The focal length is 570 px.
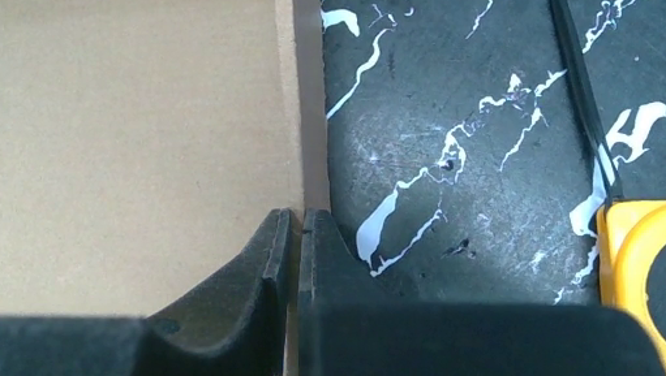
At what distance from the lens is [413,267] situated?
0.200 metres

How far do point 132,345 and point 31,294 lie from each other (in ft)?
0.735

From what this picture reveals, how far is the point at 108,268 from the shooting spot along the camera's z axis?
0.224m

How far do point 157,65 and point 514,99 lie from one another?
0.453ft

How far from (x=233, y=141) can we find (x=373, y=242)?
0.066 m

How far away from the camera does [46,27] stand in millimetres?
233

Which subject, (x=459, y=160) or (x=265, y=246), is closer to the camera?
(x=265, y=246)

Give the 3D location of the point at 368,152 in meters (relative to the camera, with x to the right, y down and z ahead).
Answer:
(0.013, -0.013, 0.204)

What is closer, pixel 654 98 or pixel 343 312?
pixel 343 312

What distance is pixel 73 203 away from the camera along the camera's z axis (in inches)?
9.02

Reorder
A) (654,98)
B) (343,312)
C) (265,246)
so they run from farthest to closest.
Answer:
(654,98) > (265,246) > (343,312)

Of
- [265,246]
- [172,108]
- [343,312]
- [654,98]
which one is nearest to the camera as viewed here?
[343,312]

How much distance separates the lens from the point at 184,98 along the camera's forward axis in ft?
0.726

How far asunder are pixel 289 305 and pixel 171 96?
0.134 metres

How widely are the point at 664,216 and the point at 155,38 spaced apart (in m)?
0.191

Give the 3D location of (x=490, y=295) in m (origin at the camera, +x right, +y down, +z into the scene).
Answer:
(0.054, 0.037, 0.195)

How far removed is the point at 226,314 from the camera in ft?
0.260

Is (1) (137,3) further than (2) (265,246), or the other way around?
(1) (137,3)

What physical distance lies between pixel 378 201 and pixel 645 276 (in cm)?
8.6

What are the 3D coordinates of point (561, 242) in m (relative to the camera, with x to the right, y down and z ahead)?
(0.077, 0.018, 0.193)

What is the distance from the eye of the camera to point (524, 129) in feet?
0.643

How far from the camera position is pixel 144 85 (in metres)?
0.225

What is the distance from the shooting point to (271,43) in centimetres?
21.4
